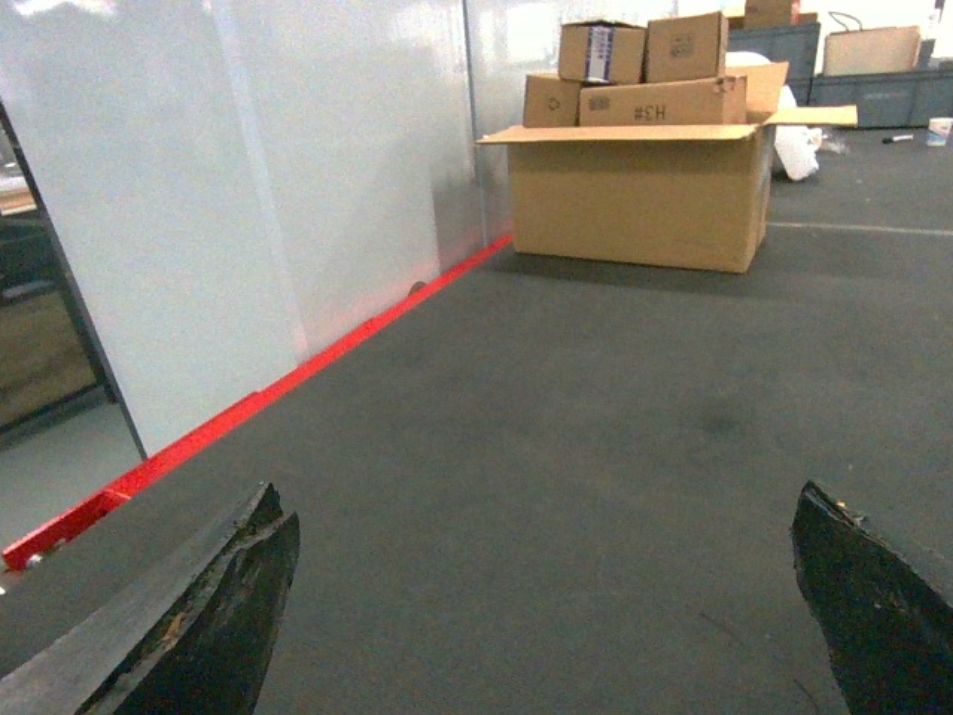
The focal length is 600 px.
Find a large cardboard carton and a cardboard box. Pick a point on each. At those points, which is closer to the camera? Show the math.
Large cardboard carton: at (551, 105), depth ≈ 113.7 cm
Cardboard box: at (712, 100), depth ≈ 98.0 cm
Comparison: 98.0 < 113.7
Answer: cardboard box
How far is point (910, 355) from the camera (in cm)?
75.2
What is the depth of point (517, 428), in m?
0.672
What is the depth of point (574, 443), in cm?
63.8
